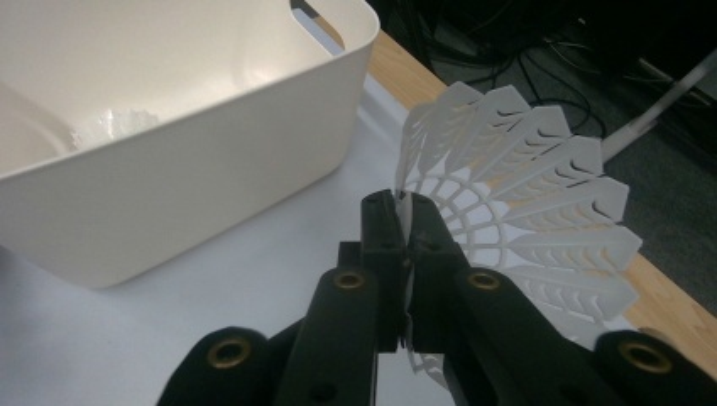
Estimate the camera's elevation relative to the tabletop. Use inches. 11.3 inches
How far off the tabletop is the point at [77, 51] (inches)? 2.8 inches
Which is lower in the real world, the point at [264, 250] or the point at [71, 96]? the point at [264, 250]
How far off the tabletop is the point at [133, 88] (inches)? 1.0 inches
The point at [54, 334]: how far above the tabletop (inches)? 0.0 inches
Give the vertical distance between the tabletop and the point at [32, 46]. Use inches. 3.3 inches
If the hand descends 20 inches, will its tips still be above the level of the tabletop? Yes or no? no
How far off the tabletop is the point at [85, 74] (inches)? 2.0 inches
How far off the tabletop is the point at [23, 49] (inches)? 3.3 inches
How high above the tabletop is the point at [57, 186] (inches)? 5.2 inches
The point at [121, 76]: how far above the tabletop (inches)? 1.6 inches
